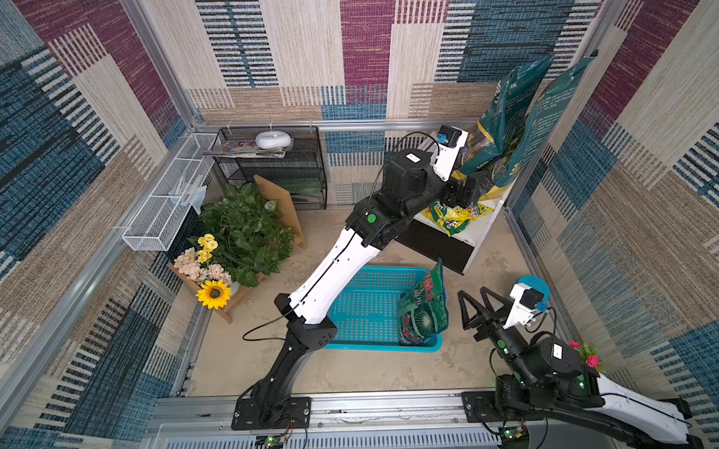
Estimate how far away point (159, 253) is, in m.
0.80
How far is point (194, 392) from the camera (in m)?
0.79
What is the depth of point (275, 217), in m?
0.90
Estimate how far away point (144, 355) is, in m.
0.74
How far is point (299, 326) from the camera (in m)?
0.48
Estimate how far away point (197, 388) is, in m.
0.80
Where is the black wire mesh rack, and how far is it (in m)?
(300, 171), 1.128 m
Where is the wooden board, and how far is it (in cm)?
(282, 197), 87.6 cm
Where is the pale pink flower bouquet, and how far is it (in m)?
(188, 263), 0.760 m
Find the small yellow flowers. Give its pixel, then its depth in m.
(208, 242), 0.712 m
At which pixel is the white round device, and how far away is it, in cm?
(271, 139), 88.2 cm
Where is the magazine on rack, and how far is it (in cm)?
(246, 147), 91.2 cm
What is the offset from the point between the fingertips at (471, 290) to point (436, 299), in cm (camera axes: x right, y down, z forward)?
-5.9, 3.8, 7.7
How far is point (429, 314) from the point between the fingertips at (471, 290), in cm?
14.9
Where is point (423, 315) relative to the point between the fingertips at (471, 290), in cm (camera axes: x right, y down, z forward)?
-8.4, 9.1, 11.7
